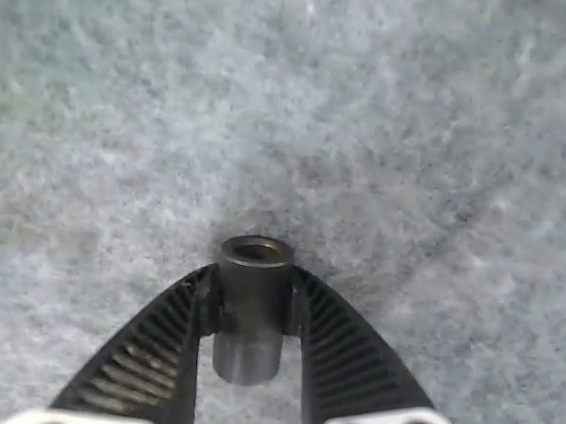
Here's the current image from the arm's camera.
(1) What's the camera depth reading for the sleeve at column 250, row 317? (Unit: cm) Round it. Tell me briefly.
Solution: About 11 cm.
(2) Estimate how far from the lens pixel column 89, row 149 is. (Unit: cm) Round it. Answer in a sentence.
Solution: It's about 11 cm away.
(3) Depth-wise, how much farther is pixel column 506, row 410 than pixel column 348, row 43? (Unit: cm) Round it. Answer in a sentence.
Solution: My estimate is 4 cm.
